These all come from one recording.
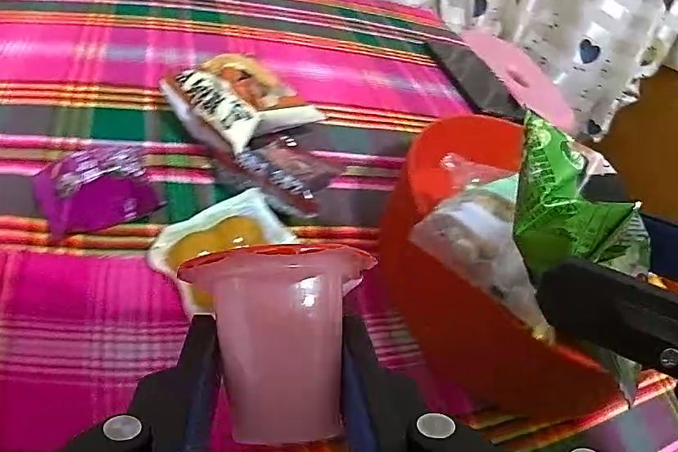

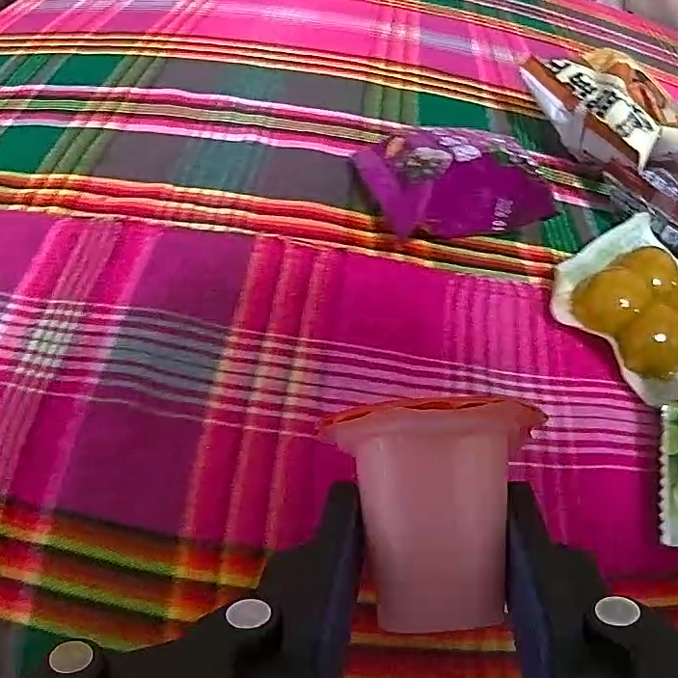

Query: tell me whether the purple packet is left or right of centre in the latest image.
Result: Right
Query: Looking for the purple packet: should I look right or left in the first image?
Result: Left
